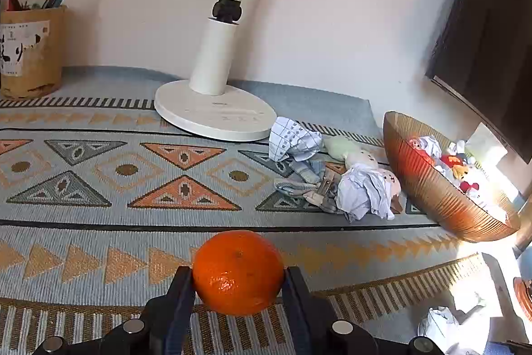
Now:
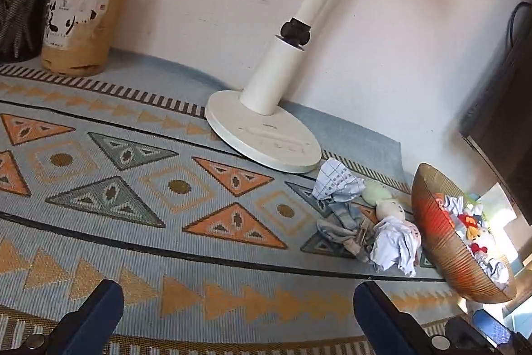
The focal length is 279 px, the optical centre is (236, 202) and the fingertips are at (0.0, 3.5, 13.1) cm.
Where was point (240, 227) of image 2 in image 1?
[188, 196]
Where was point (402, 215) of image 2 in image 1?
[373, 163]
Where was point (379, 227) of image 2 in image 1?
[343, 175]
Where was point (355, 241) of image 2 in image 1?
[317, 193]
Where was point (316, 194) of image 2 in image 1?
[273, 156]
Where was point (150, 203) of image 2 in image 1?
[98, 187]
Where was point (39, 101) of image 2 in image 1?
[2, 124]
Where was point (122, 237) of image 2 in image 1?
[71, 219]
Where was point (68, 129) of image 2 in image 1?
[26, 141]
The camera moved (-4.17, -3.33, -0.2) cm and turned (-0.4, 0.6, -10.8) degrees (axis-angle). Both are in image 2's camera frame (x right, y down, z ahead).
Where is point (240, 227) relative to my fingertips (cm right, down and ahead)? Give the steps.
In image 1: (188, 196)
Lens distortion: small
With the camera's turn undone = (188, 196) rotated by (0.4, -0.6, 10.8) degrees = (187, 185)
Parallax in x = 187 - 240 = -53 px
Pixels from centre = 187 - 236 = -49 px
Depth = (focal length × move right - pixels from centre × move ahead) / parallax = (279 × (-4.17) - (-49) × (-0.2)) / (-53) = (-1163.43 - 9.8) / (-53) = -1173.23 / (-53) = 22.1 cm
Right of the camera = (x - centre x) × depth / focal length = (240 - 236) × 22.1 / 279 = 0.3 cm
Down from the camera = (y - centre y) × depth / focal length = (227 - 202) × 22.1 / 279 = 2.0 cm
From the fingertips = (right, down, depth) - fingertips = (0.3, 2.0, 22.1) - (0.0, 3.5, 13.1) = (0.3, -1.5, 9.0) cm
Between the fingers? no
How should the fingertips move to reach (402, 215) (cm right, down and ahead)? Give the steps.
In image 1: (373, 163)
Lens distortion: too large to triangulate
Depth by eye ≈ 30.1 cm
Right of the camera ≈ 20.6 cm
Down from the camera ≈ 1.6 cm
From the fingertips = (right, down, depth) - fingertips = (20.6, 1.6, 30.1) - (0.0, 3.5, 13.1) = (20.6, -1.9, 17.0) cm
Between the fingers? no
